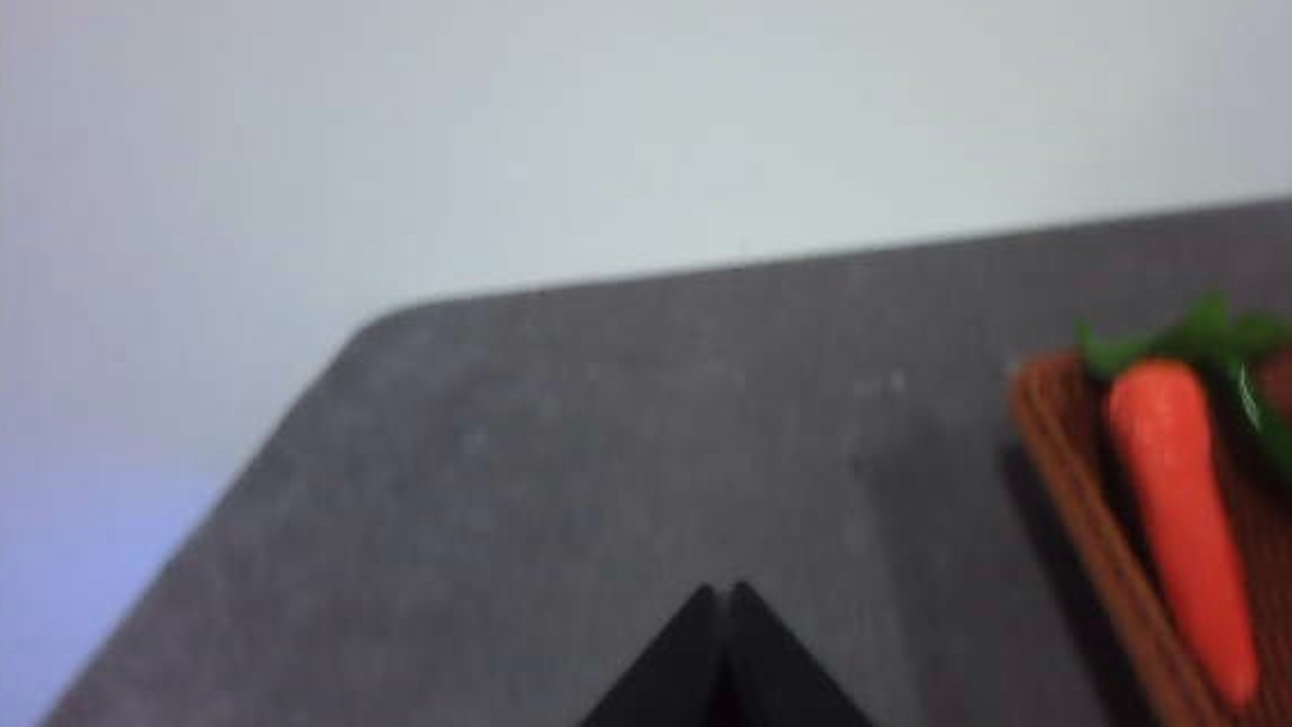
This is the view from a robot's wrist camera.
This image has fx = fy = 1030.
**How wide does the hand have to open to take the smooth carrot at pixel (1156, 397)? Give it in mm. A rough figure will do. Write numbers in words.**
Twenty-eight millimetres

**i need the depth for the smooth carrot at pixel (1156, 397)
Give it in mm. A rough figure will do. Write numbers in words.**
Three hundred ninety-seven millimetres

